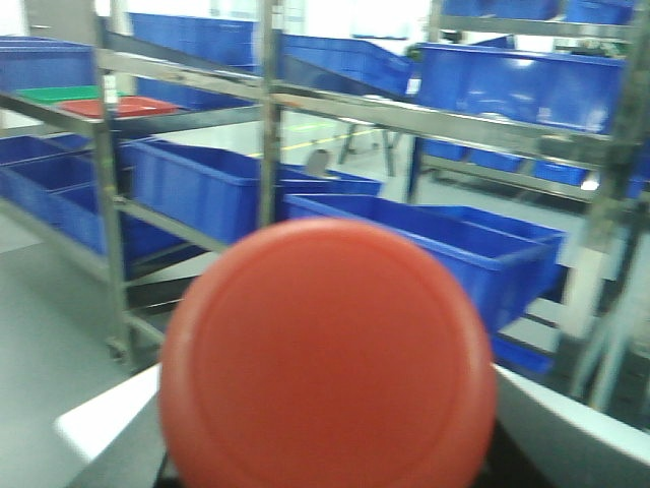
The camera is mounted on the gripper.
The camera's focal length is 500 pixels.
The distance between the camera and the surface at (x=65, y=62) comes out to 2.1 m.
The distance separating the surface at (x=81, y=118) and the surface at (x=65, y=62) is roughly 0.8 m.
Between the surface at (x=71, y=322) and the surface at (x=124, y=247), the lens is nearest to the surface at (x=124, y=247).
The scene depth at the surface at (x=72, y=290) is 2.3 m.
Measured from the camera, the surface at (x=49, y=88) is 2.0 m away.
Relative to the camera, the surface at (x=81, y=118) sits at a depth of 1.5 m.
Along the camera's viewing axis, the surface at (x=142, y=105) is 1.7 m out.
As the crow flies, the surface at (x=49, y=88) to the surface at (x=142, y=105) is 0.6 m.
